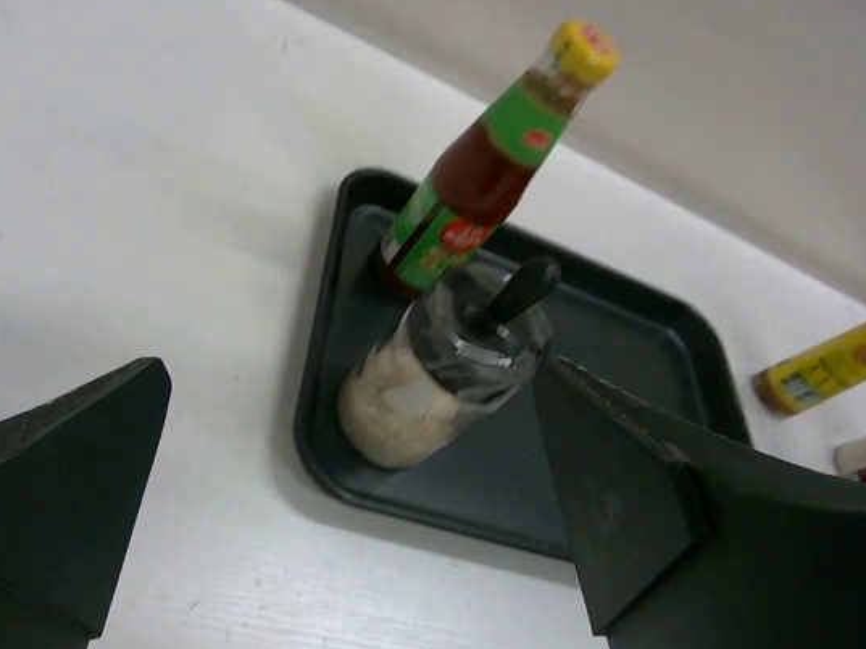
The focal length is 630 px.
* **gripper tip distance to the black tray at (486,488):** 24.0 cm
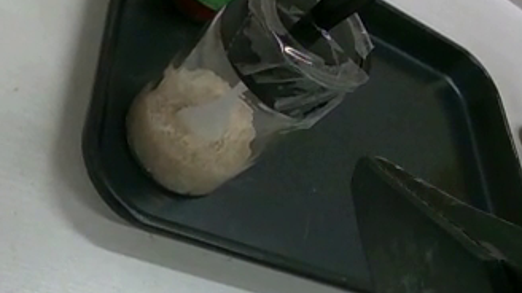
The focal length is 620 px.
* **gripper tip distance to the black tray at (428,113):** 38.0 cm
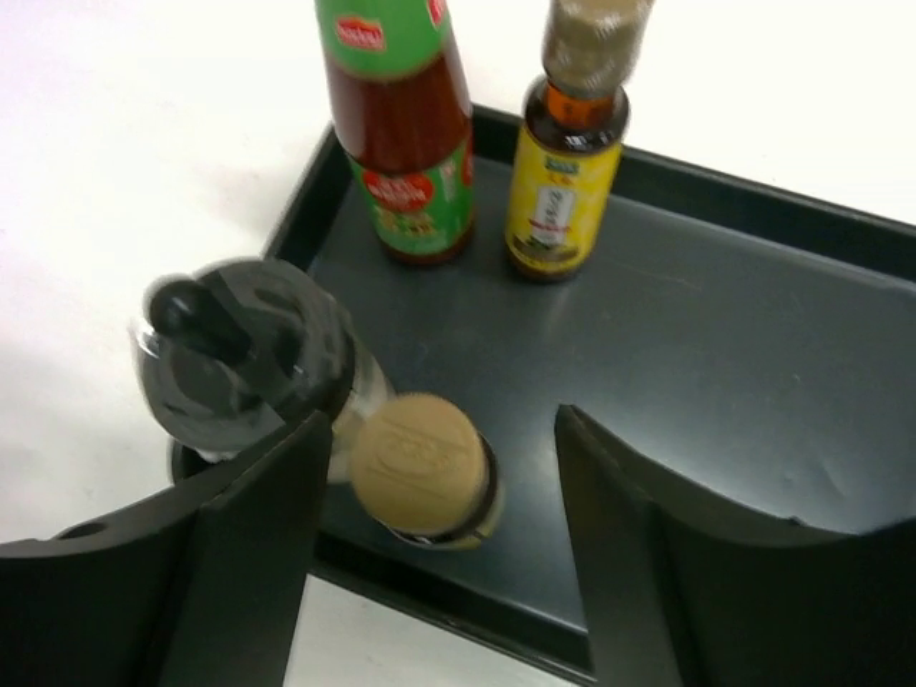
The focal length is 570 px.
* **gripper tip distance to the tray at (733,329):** 19.1 cm
